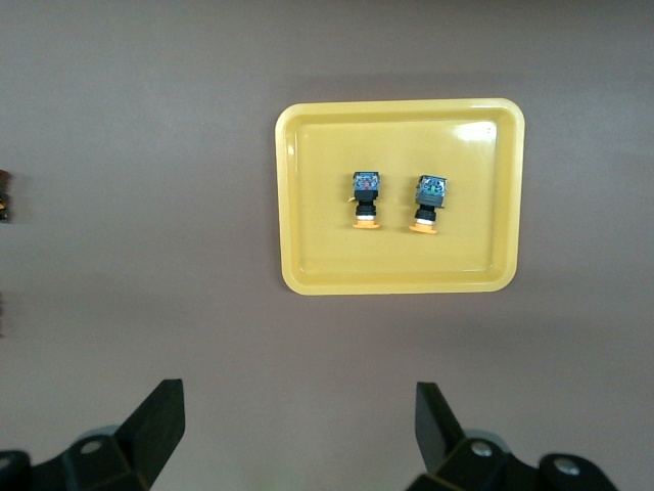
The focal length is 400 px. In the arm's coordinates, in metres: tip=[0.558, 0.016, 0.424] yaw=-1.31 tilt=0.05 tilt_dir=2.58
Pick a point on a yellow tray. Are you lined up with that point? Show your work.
Yellow tray: pixel (327, 246)
Going straight down, the gripper lands at: (330, 243)
Gap right in the image ~ -0.004 m
Gap up in the image ~ -0.003 m
Image right, in the arm's axes = (cos(yaw), sin(yaw)) = (cos(-1.31), sin(-1.31)) = (0.258, -0.966)
Image up, in the arm's axes = (-sin(yaw), cos(yaw)) = (0.966, 0.258)
Move = gap right * image right + gap up * image up = -0.004 * (0.258, -0.966) + (-0.003) * (0.966, 0.258) = (-0.004, 0.003) m
Goal = tip + move = (0.558, 0.016) + (-0.004, 0.003) = (0.554, 0.019) m
Length of the move = sqrt((-0.004)**2 + 0.003**2) = 0.005 m
Lined up (within 0.02 m)? 0.005 < 0.02, so yes
